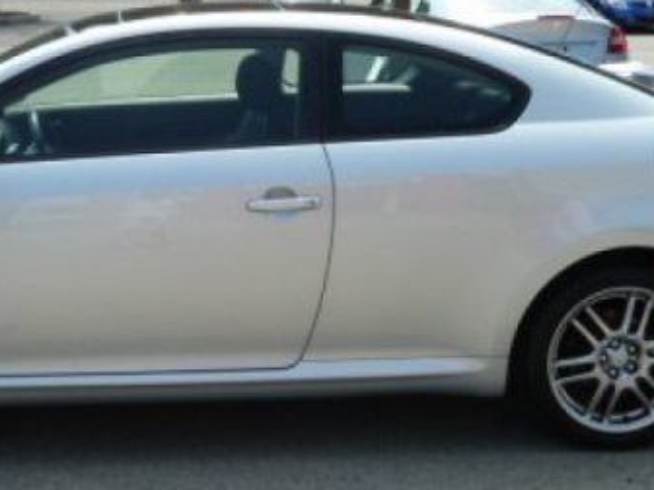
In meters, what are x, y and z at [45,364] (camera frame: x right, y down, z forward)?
(-0.96, 0.41, 4.03)

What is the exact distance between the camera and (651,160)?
4.34m

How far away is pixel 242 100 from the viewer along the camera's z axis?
13.8 ft

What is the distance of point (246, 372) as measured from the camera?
4156 millimetres

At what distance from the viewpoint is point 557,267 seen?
4.26m

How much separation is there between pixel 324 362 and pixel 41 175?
1171 millimetres

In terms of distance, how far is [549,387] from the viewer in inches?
172

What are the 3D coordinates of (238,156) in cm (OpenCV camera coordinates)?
(-30, -30, 406)

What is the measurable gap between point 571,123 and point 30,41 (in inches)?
77.7

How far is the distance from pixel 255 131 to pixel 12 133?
85 centimetres

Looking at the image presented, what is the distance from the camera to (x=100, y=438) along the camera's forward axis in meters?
4.43

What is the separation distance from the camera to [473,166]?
13.8 feet

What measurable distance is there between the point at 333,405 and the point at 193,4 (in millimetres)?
1690

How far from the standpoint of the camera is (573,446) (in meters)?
4.48

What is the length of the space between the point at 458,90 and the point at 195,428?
1.60 m

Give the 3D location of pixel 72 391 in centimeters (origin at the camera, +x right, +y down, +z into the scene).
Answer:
(-87, 51, 406)

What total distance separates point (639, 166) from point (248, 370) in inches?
60.4

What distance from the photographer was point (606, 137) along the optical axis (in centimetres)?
434
